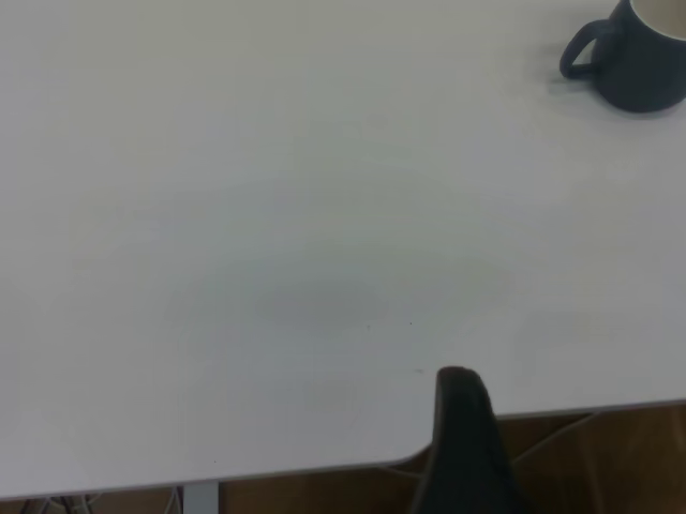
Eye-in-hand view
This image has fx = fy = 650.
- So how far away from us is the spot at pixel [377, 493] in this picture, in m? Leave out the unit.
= 1.317
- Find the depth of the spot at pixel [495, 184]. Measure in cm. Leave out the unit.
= 54.8
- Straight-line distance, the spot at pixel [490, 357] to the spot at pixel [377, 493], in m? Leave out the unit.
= 0.921
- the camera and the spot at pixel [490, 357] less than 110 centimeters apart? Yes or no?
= yes
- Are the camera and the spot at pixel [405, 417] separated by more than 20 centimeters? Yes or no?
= yes
